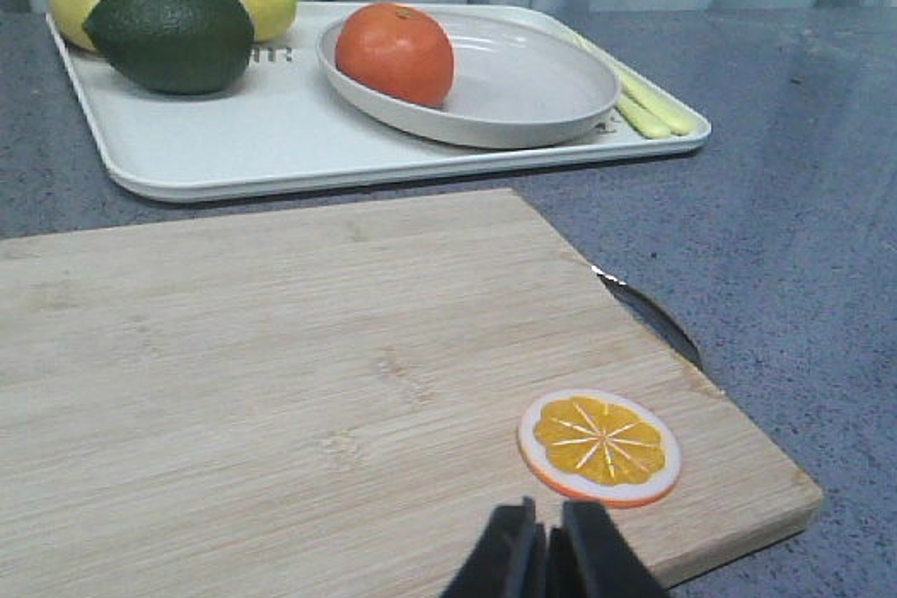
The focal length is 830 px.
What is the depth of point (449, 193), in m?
0.47
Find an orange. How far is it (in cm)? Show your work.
Pixel: (396, 51)
Opposite edges: (342, 31), (452, 68)
Size in pixels = sqrt((452 - 342)^2 + (68 - 31)^2) = 116 px
Physical size ≈ 6.7 cm
Depth = focal length * physical size / size in pixels = 830 * 6.7 / 116 = 47.9 cm
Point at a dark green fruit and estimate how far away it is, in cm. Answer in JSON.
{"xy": [176, 43], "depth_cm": 46.4}
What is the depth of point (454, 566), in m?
0.25
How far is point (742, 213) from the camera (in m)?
0.51
